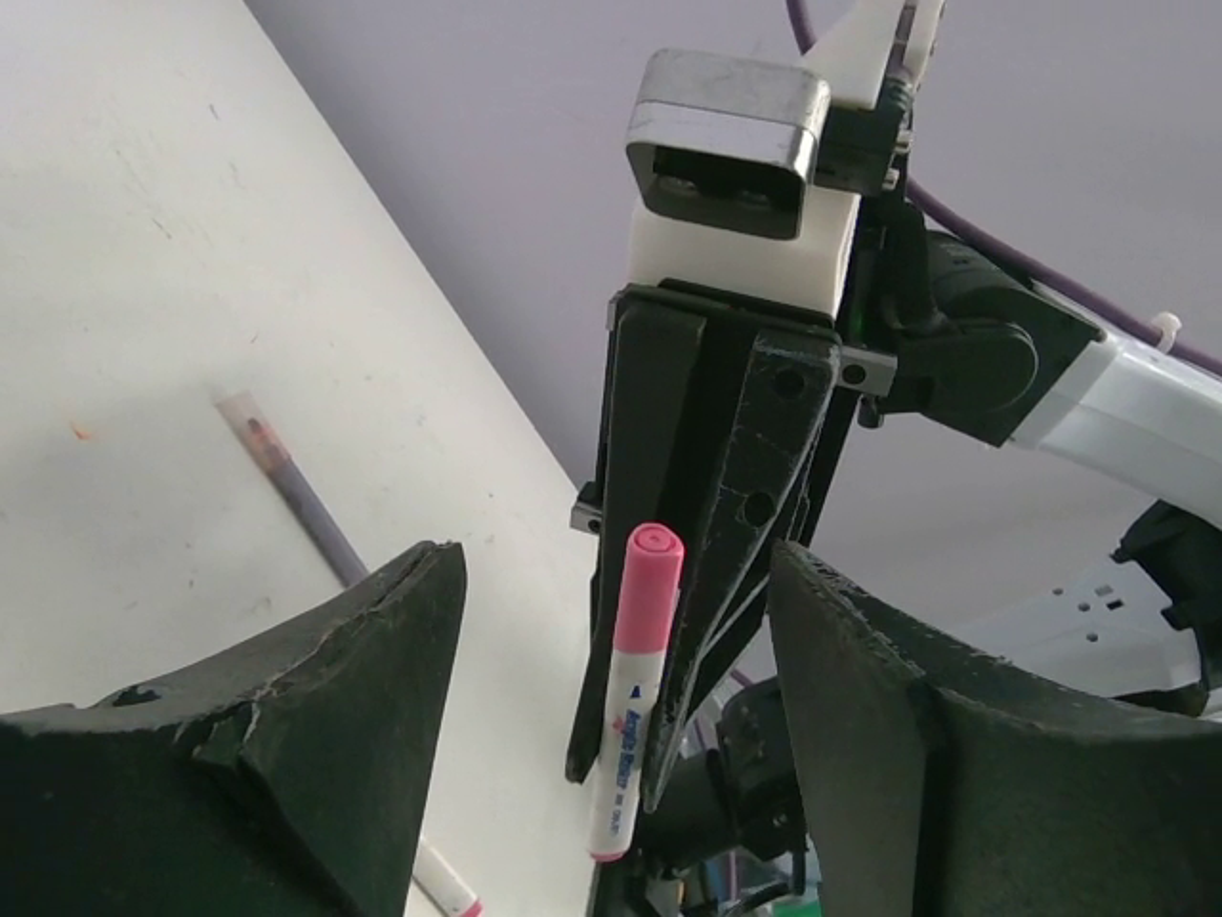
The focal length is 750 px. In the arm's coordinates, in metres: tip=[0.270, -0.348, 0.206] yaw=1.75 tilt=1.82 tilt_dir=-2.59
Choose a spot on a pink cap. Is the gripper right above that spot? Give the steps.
Pink cap: pixel (655, 549)
Going straight down, the gripper lands at: (36, 901)
Offset right in the image ≈ 0.008 m
Offset up in the image ≈ 0.008 m
Image right, in the arm's axes = (cos(yaw), sin(yaw)) = (cos(1.75), sin(1.75)) = (-0.178, 0.984)
Image up, in the arm's axes = (-sin(yaw), cos(yaw)) = (-0.984, -0.178)
Move = offset right · image right + offset up · image up = 0.008 · (-0.178, 0.984) + 0.008 · (-0.984, -0.178) = (-0.009, 0.006) m
Target = tip + move = (0.270, -0.348) + (-0.009, 0.006) = (0.261, -0.342) m
Length of the move = √((-0.009)² + 0.006²) = 0.011 m
Lined up (within 0.02 m)? 0.011 < 0.02, so yes
